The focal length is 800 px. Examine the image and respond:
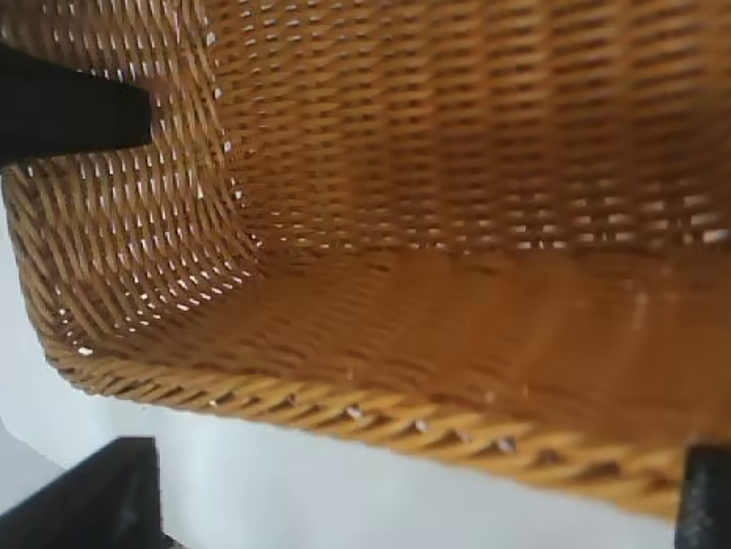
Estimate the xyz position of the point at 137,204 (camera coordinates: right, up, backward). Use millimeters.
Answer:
(-92, 28, -332)

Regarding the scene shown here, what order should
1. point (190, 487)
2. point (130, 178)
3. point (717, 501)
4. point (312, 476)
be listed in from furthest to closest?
point (190, 487), point (312, 476), point (130, 178), point (717, 501)

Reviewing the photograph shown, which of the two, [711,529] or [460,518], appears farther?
[460,518]

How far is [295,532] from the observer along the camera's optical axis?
45.2cm

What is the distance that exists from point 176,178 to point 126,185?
2.1 centimetres

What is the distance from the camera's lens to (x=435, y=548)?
14.38 inches

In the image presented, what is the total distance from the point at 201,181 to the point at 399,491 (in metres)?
0.169

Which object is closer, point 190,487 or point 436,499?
point 436,499

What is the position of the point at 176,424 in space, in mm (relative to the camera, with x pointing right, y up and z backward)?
(-125, -100, -543)

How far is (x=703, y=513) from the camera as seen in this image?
10.8 cm

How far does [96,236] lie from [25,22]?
8.1 cm

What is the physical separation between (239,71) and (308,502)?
233mm

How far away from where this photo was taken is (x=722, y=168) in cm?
21.8

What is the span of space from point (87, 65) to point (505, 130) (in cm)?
16.5

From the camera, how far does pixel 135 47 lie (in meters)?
0.325

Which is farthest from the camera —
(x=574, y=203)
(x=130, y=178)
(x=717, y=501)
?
(x=130, y=178)

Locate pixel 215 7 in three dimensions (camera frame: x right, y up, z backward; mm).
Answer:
(-60, 107, -329)

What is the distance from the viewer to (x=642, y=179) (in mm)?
234

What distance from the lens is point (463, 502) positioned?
0.345 metres

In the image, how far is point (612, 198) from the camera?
24.1 cm

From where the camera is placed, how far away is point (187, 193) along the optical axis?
0.344 metres

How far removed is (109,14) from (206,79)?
0.043 metres

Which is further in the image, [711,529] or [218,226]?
[218,226]
